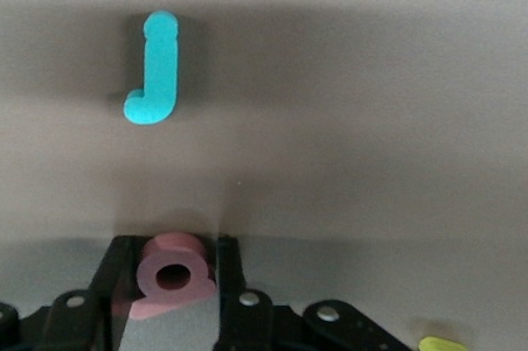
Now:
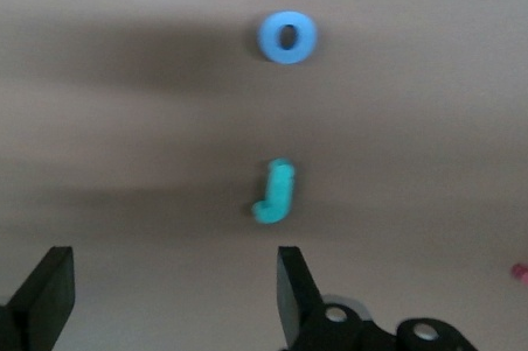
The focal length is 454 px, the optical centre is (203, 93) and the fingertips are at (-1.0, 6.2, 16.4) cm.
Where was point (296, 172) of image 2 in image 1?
[179, 27]
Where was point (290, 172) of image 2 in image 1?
[172, 29]
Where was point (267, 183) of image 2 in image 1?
[144, 56]
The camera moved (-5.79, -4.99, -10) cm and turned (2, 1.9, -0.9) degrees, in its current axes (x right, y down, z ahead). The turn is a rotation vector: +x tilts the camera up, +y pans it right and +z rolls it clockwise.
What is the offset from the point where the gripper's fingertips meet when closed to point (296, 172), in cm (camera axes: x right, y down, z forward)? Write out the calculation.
In image 1: (179, 27)
Lens distortion: small
Without the rotation = (179, 27) rotated by (-2, -1.9, 0.9) degrees = (165, 42)
Parallax in x = 165 − 296 = -131 px
Pixels from centre = 165 − 203 = -38 px
Depth = (focal length × move right − pixels from centre × move ahead) ÷ parallax = (454 × (-5.79) − (-38) × (-10)) ÷ (-131) = (-2628.66 − 380) ÷ (-131) = -3008.66 ÷ (-131) = 23.0 cm
Right of the camera = (x − centre x) × depth ÷ focal length = (296 − 203) × 23.0 ÷ 454 = 4.7 cm
Down from the camera = (y − centre y) × depth ÷ focal length = (172 − 93) × 23.0 ÷ 454 = 4.0 cm
From the fingertips = (right, down, depth) − fingertips = (4.7, 4.0, 23.0) − (-1.0, 6.2, 16.4) = (5.7, -2.2, 6.6) cm
Would closing now pinch that exact spot? no
